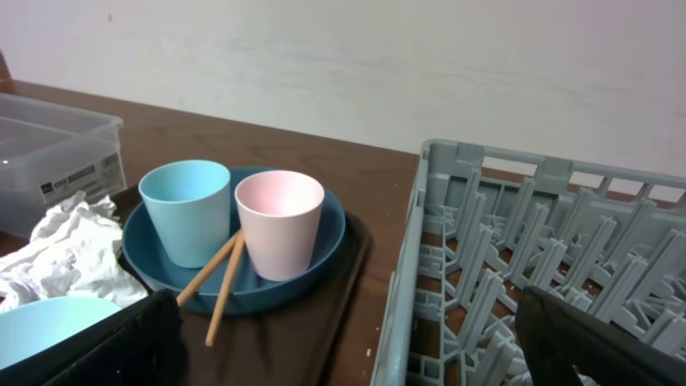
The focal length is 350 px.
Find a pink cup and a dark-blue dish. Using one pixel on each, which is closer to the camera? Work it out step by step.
Pink cup: at (280, 194), depth ≈ 32.7 cm
Dark-blue dish: at (258, 294), depth ≈ 26.6 cm
Compare the depths: 26.6 < 32.7
Answer: dark-blue dish
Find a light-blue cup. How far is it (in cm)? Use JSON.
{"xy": [184, 189], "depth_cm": 33.2}
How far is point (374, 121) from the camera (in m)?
0.599
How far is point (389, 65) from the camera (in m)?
0.548
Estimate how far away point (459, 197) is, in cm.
41.4
